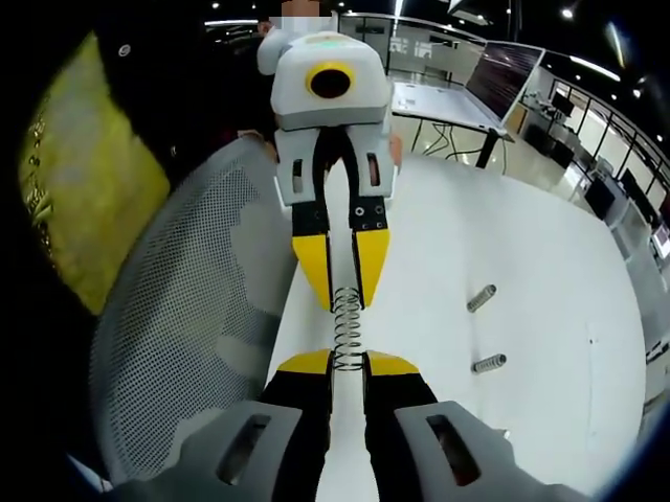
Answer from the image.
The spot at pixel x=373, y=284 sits 13 cm from the camera.
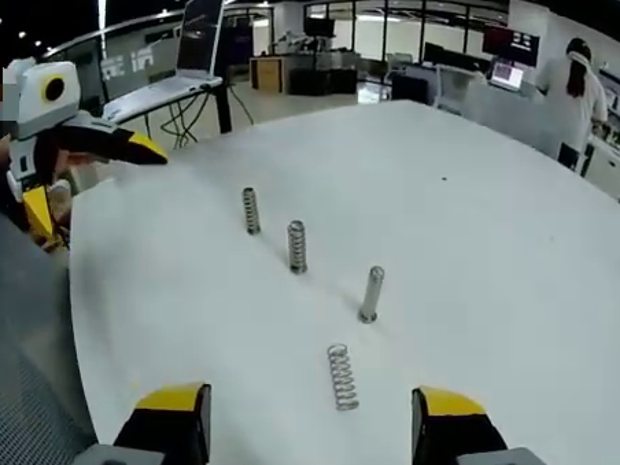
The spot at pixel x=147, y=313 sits 25 cm from the camera.
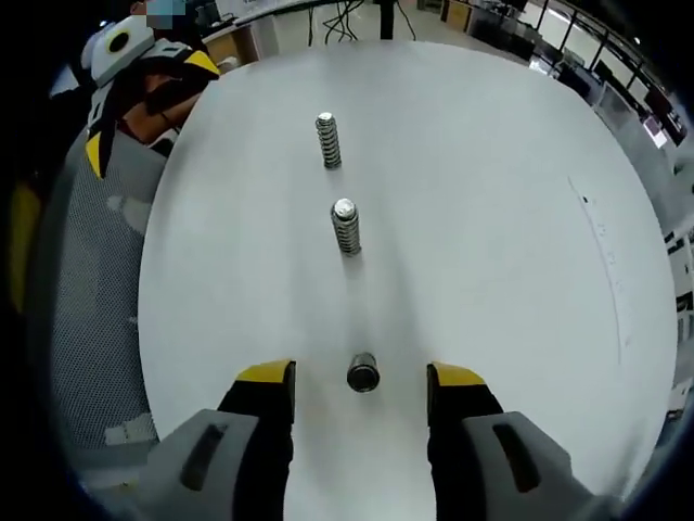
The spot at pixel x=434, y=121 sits 22 cm from the camera.
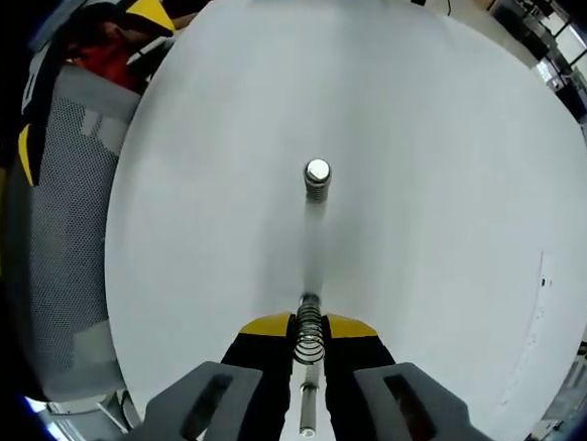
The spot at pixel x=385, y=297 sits 15 cm from the camera.
